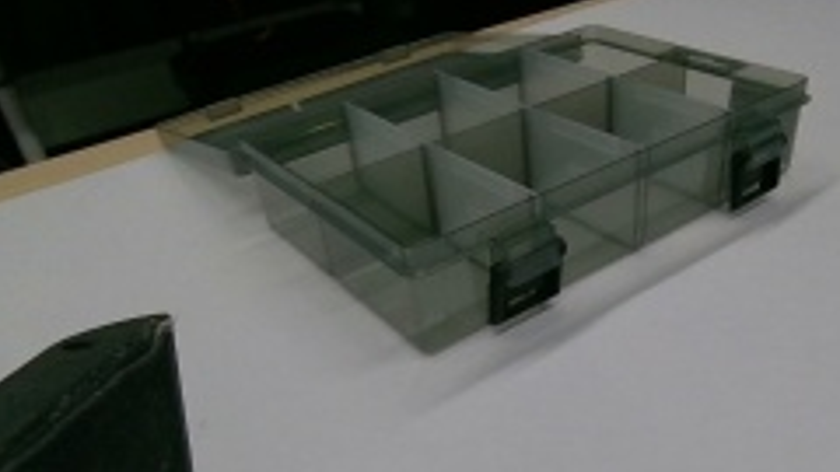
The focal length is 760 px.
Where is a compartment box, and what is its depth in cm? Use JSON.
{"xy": [474, 169], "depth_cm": 26.4}
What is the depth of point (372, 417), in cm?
22.5
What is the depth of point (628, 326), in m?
0.252
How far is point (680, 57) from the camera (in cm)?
35.4
